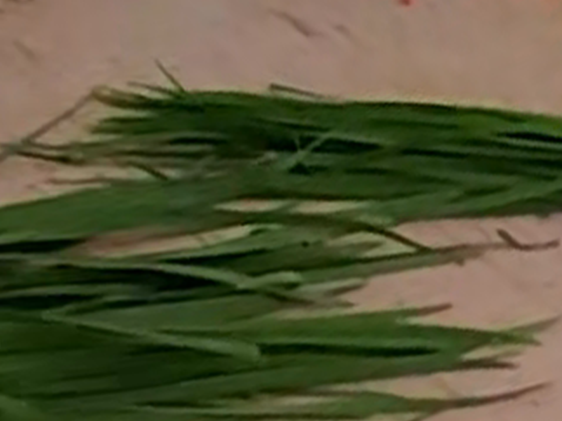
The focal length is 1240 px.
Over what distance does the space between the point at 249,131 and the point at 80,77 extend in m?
0.118

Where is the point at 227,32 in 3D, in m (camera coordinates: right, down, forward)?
(-0.036, -0.121, 0.855)

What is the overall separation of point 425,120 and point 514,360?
0.202m

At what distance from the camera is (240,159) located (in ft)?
2.190

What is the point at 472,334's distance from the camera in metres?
0.534

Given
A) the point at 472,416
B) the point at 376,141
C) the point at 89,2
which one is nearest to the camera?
the point at 472,416

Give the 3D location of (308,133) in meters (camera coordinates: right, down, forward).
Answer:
(0.016, -0.043, 0.688)

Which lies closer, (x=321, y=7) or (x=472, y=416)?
(x=472, y=416)

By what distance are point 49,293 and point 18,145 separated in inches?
6.71

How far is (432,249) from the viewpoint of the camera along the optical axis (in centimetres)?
61.0

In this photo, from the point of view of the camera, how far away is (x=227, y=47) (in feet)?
2.791

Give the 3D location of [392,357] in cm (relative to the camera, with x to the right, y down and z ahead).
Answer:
(4.7, 6.2, 52.0)

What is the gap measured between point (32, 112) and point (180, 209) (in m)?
0.166

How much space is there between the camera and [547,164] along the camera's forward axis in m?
0.667

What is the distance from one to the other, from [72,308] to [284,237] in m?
0.125

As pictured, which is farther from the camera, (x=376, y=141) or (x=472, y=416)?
(x=376, y=141)

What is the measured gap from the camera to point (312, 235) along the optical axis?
0.609 m

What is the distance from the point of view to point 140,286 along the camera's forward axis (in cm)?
53.9

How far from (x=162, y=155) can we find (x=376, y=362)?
20.6cm

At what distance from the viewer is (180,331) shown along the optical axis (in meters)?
0.506

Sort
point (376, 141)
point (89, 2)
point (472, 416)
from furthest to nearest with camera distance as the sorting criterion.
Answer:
1. point (89, 2)
2. point (376, 141)
3. point (472, 416)

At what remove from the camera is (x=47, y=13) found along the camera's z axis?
0.871 m
